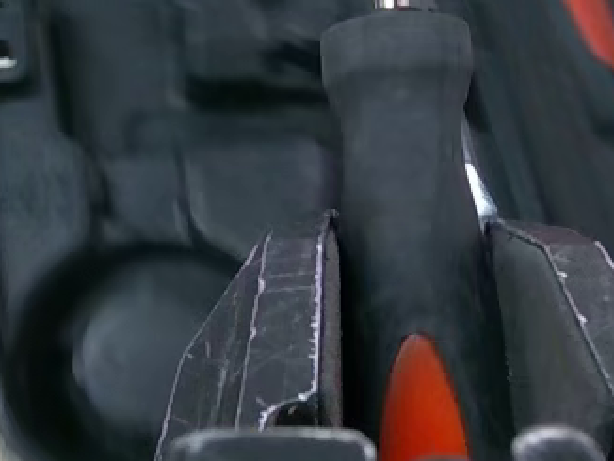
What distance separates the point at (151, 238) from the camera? The point at (151, 238) sits about 0.179 m away.
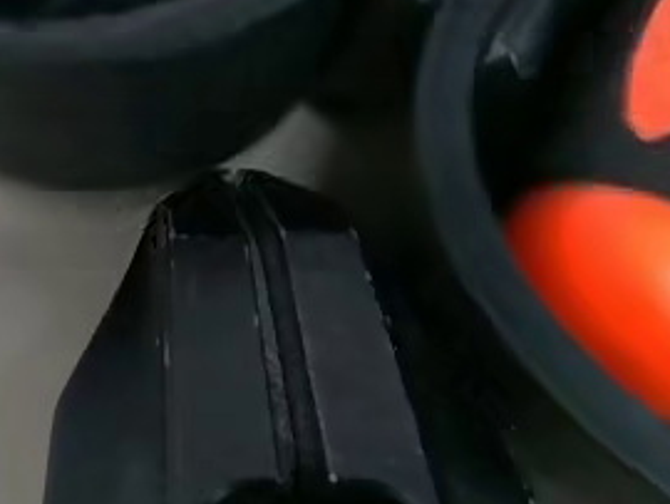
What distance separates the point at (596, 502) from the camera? The point at (596, 502) sits about 0.070 m away.
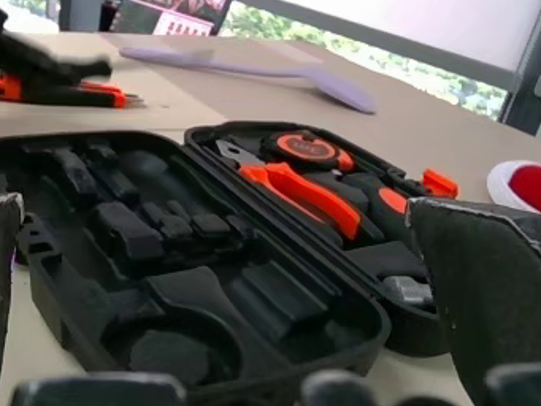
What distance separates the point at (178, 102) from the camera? The point at (178, 102) sits about 0.610 m away.
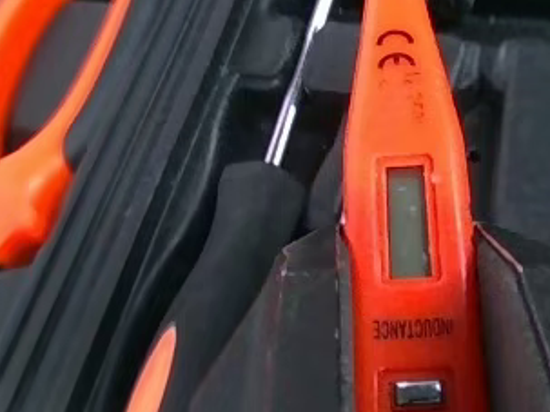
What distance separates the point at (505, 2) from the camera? The point at (505, 2) sits about 0.168 m away.
